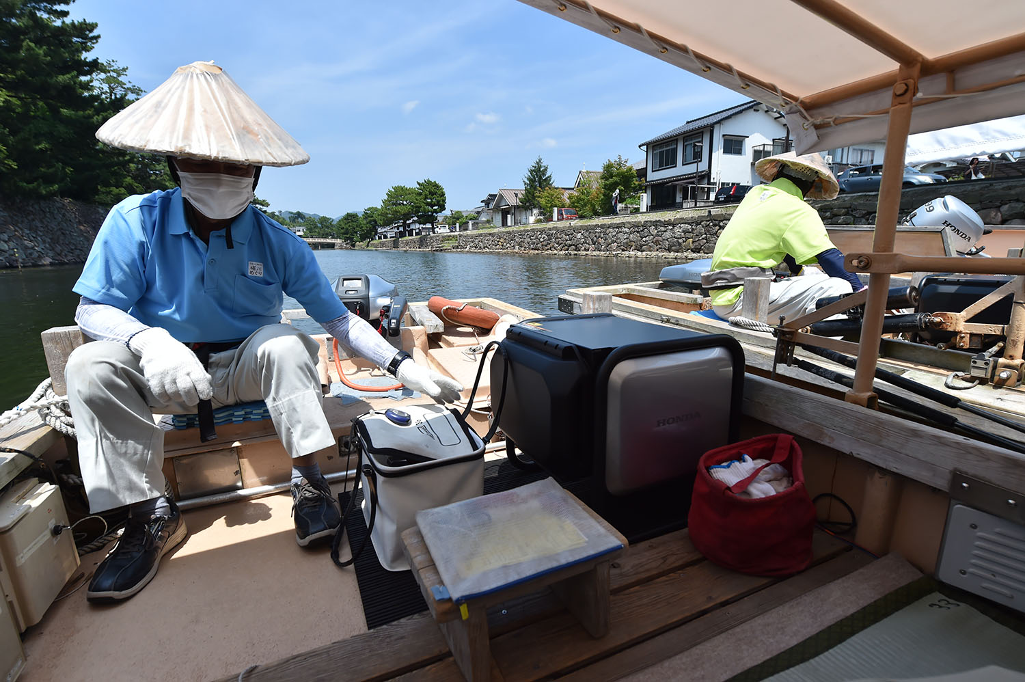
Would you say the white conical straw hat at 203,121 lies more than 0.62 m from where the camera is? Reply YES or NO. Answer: YES
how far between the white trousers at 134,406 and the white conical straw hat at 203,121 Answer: 0.63 m
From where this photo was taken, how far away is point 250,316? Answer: 1.50 m
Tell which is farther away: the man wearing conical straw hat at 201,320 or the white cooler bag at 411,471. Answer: the man wearing conical straw hat
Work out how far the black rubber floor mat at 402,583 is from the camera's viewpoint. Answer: 1.16 m
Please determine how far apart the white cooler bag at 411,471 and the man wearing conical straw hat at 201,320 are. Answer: 0.70 m
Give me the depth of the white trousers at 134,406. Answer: 1.21 m
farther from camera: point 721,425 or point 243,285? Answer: point 243,285
